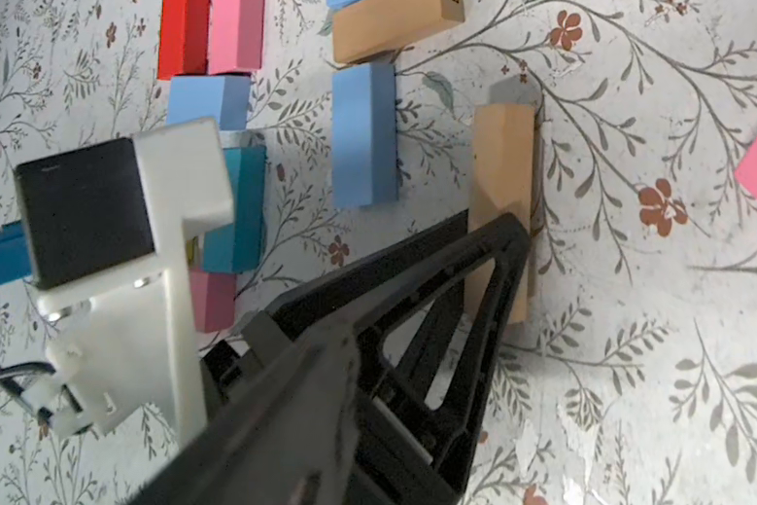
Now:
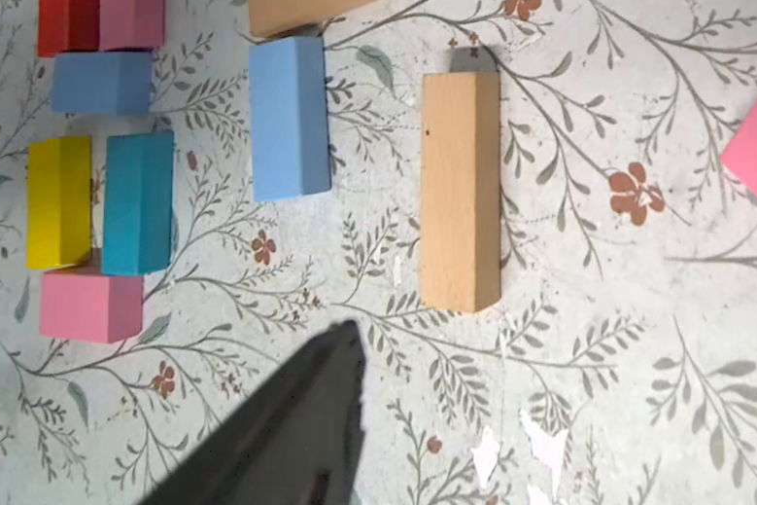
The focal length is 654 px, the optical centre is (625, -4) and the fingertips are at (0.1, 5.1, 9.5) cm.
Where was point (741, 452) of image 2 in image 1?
[754, 450]
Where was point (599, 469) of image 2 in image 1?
[626, 462]
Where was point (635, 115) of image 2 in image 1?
[662, 135]
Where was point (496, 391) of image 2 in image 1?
[536, 386]
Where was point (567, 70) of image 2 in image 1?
[604, 94]
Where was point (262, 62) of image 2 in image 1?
[342, 86]
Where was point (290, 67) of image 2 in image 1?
[365, 90]
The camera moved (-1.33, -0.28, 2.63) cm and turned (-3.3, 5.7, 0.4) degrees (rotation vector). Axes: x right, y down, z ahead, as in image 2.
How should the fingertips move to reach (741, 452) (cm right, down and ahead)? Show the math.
Same point in image 1: (754, 450)
Lens distortion: small
Corrected for the turn = (754, 450) rotated by (3.3, -5.7, -0.4) degrees = (687, 390)
Parallax in y = 390 − 452 = -62 px
Pixels from centre = 390 − (-4) = 394 px
Depth = (focal length × move down − pixels from centre × move ahead) ÷ parallax = (654 × (-0.28) − 394 × 2.63) ÷ (-62) = (-183.12 − 1036.22) ÷ (-62) = -1219.34 ÷ (-62) = 19.7 cm
Right of the camera ≈ 3.5 cm
Down from the camera ≈ 12.9 cm
Offset = (right, down, depth) − fingertips = (3.5, 12.9, 19.7) − (0.1, 5.1, 9.5) = (3.4, 7.8, 10.2) cm
Between the fingers? no
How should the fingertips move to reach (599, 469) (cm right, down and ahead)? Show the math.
Same point in image 1: (626, 462)
Lens distortion: small
Corrected for the turn = (626, 462) rotated by (3.3, -5.7, -0.4) degrees = (565, 409)
Parallax in y = 409 − 469 = -60 px
Pixels from centre = 409 − (-4) = 413 px
Depth = (focal length × move down − pixels from centre × move ahead) ÷ parallax = (654 × (-0.28) − 413 × 2.63) ÷ (-60) = (-183.12 − 1086.19) ÷ (-60) = -1269.31 ÷ (-60) = 21.2 cm
Right of the camera ≈ -0.8 cm
Down from the camera ≈ 14.3 cm
Offset = (right, down, depth) − fingertips = (-0.8, 14.3, 21.2) − (0.1, 5.1, 9.5) = (-0.9, 9.2, 11.7) cm
Between the fingers? no
